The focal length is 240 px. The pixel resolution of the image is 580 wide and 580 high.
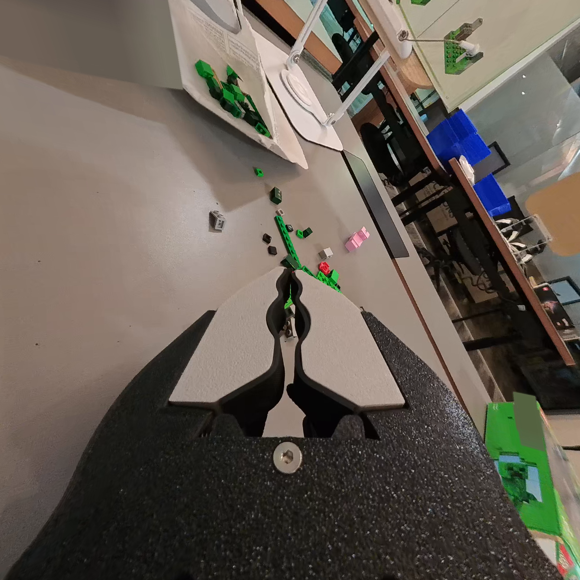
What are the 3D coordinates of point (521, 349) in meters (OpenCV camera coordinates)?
(3.112, 0.807, 3.274)

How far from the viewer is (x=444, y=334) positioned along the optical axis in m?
0.486

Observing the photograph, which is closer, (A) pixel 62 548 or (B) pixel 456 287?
(A) pixel 62 548

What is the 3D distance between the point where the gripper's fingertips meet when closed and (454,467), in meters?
0.109

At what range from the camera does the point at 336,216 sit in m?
0.369

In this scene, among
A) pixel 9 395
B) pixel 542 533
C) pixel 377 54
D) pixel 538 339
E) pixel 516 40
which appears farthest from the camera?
pixel 377 54

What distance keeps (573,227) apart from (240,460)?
1742mm

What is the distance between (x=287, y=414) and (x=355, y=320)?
0.126 meters

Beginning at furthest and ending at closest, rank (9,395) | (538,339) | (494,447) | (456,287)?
(456,287) > (538,339) > (494,447) > (9,395)

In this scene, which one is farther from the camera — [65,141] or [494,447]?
[494,447]

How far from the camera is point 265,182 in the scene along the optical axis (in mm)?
281

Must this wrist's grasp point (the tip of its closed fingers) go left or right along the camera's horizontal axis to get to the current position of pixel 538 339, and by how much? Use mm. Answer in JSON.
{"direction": "right", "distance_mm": 1316}

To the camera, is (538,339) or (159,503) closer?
(159,503)

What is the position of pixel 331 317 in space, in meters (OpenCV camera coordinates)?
(0.016, 0.010, 0.092)

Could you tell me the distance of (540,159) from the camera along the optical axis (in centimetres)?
268.2

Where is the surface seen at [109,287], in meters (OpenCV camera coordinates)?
(-0.103, -0.002, 0.139)

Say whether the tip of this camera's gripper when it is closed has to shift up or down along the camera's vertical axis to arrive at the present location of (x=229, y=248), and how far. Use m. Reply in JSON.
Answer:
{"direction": "up", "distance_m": 0.026}

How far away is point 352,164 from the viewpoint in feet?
1.689

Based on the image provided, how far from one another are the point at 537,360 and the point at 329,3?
4220 mm

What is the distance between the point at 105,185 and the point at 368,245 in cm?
35.6

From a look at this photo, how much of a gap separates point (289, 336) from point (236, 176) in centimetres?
17.1

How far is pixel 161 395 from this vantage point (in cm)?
6.5

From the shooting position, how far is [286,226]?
269 millimetres

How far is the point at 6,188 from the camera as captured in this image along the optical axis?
125 mm

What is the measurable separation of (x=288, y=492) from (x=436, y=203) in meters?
2.133

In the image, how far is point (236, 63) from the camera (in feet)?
0.837

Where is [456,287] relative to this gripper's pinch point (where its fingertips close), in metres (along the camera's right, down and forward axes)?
(2.438, -0.028, 3.411)
